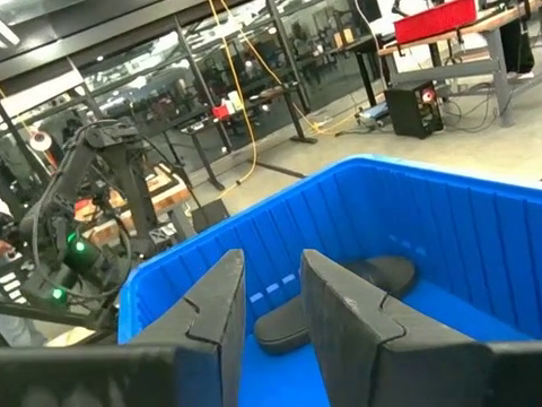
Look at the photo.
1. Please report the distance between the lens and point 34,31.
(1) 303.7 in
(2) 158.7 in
2
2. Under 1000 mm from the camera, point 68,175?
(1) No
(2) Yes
2
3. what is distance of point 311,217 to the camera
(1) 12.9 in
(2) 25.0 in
2
